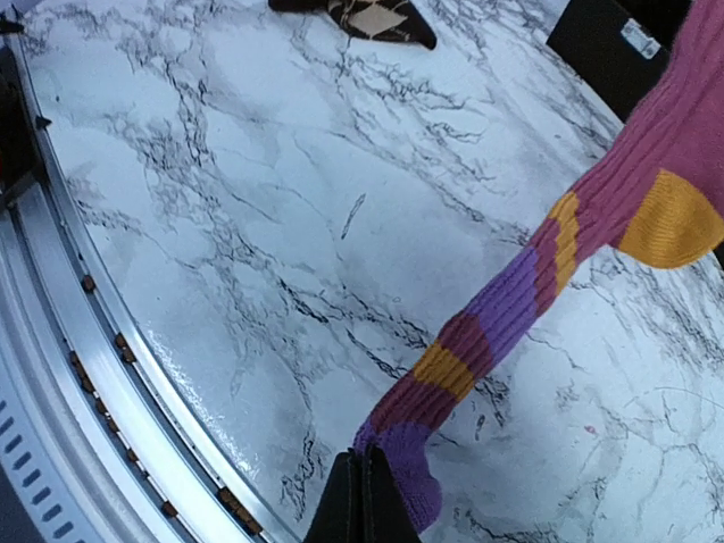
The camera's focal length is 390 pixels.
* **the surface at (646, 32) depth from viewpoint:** 19.2 cm
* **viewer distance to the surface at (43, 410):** 14.9 cm
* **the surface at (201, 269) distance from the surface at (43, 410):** 12.0 cm
